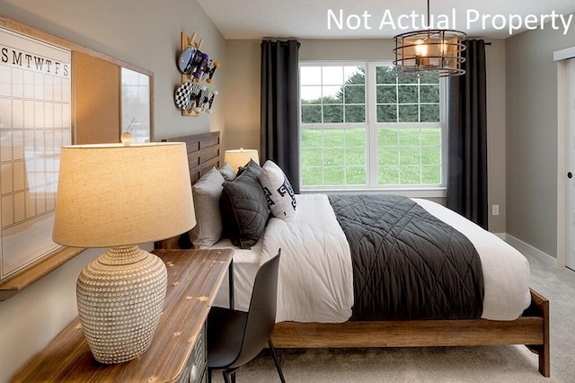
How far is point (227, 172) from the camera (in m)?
3.383
